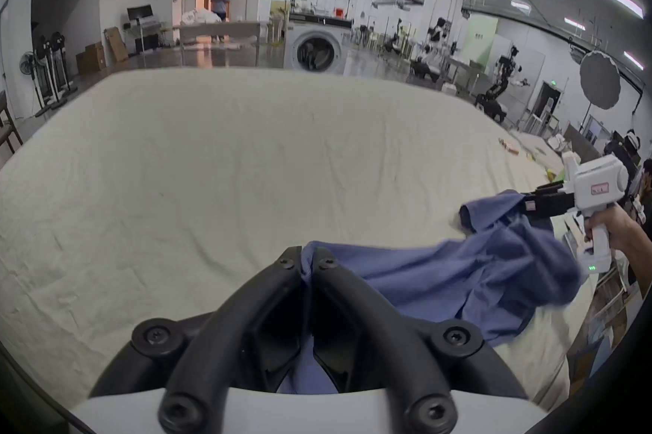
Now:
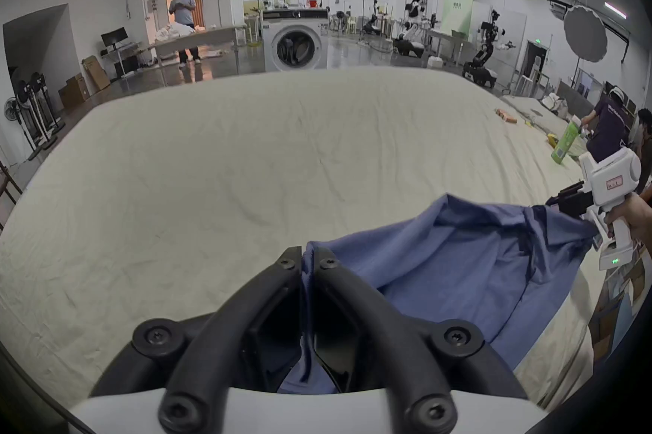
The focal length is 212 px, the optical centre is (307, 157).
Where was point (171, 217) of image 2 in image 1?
[176, 180]
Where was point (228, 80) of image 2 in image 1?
[247, 70]
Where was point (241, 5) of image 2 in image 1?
[268, 3]
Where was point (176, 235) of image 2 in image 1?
[178, 197]
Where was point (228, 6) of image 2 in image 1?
[255, 2]
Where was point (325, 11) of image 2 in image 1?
[350, 23]
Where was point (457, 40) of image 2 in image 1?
[474, 70]
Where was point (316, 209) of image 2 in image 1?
[317, 194]
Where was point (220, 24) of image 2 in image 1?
[245, 18]
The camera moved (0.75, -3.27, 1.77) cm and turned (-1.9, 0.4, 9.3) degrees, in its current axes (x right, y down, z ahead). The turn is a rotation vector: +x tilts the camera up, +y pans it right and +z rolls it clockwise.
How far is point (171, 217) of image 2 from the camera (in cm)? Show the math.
Same point in image 1: (176, 180)
Lens distortion: too large to triangulate
Estimated depth: about 27.1 cm
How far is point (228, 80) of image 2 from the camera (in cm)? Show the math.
Same point in image 1: (247, 70)
Lens distortion: too large to triangulate
Estimated depth: about 75.5 cm
